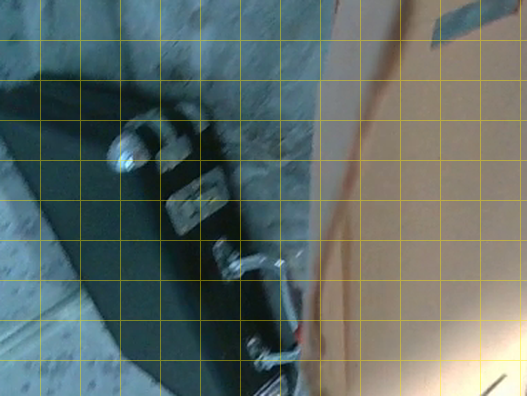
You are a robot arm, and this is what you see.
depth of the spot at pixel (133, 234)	0.347 metres
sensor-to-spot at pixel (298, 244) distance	0.343 metres
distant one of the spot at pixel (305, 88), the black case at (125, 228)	the black case at (125, 228)
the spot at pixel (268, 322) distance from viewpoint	0.415 metres
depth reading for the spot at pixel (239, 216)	0.370 metres
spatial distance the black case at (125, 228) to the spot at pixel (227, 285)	0.076 metres
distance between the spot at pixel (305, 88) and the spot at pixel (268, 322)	0.213 metres
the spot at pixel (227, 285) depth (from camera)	0.371 metres
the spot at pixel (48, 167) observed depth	0.392 metres
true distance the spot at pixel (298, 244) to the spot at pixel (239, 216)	0.050 metres
